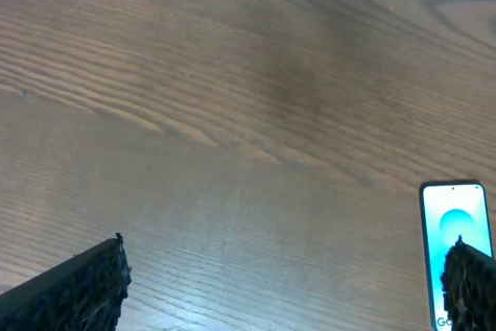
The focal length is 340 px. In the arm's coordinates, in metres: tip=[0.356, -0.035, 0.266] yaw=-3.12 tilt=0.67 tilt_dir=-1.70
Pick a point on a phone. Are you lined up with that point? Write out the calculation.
Phone: pixel (452, 199)
Where the gripper would land, going straight down: (258, 226)
Offset right in the picture ≈ 0.216 m
Offset up in the picture ≈ 0.030 m
Picture right, in the arm's axes = (cos(yaw), sin(yaw)) = (cos(-3.12), sin(-3.12)) = (-1.000, -0.022)
Picture up, in the arm's axes = (-sin(yaw), cos(yaw)) = (0.022, -1.000)
Move = offset right · picture right + offset up · picture up = 0.216 · (-1.000, -0.022) + 0.030 · (0.022, -1.000) = (-0.215, -0.035) m
Target = tip + move = (0.356, -0.035) + (-0.215, -0.035) = (0.141, -0.070) m
Distance to move = √((-0.215)² + (-0.035)²) = 0.218 m
Lined up (within 0.02 m)? 0.218 ≥ 0.02, so no
